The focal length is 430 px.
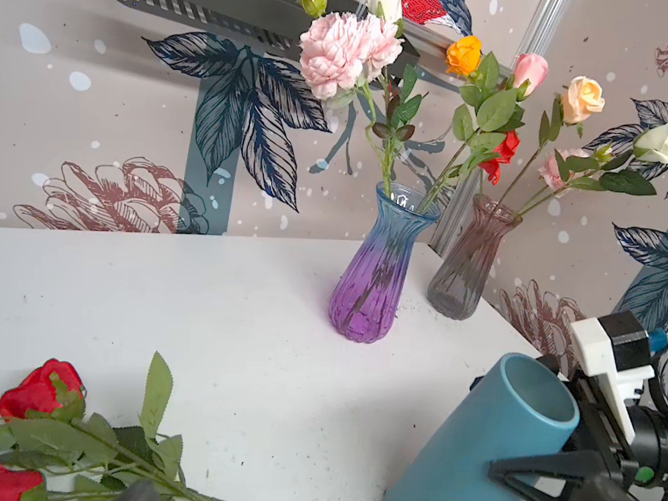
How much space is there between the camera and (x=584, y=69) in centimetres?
82.4

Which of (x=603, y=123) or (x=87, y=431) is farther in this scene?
(x=603, y=123)

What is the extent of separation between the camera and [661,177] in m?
0.706

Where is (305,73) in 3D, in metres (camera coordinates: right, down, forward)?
(-0.026, -0.159, 0.418)

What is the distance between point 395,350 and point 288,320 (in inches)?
6.99

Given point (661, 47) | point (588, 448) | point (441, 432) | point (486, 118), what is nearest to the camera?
point (588, 448)

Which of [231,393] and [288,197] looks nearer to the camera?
[231,393]

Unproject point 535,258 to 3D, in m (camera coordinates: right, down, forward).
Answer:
(0.443, 0.017, 0.911)

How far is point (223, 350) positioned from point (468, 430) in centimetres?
33.7

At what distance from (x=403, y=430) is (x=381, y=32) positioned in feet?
1.469

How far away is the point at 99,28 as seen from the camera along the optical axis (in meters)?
0.587

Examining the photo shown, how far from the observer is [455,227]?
1.092 m

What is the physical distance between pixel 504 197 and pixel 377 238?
473 mm

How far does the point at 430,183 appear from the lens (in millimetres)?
1027

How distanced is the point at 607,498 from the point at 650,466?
1.087ft

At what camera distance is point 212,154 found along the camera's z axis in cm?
74.4

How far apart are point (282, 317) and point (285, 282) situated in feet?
0.306

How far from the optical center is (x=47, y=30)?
56.3 centimetres

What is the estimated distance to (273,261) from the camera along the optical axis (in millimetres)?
791

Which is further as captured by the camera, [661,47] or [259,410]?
[661,47]

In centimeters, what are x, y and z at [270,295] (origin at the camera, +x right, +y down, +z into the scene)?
(-9.8, 6.7, 70.0)

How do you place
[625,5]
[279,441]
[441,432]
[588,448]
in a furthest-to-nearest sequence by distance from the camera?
[625,5] → [279,441] → [441,432] → [588,448]

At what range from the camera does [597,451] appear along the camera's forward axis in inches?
12.08
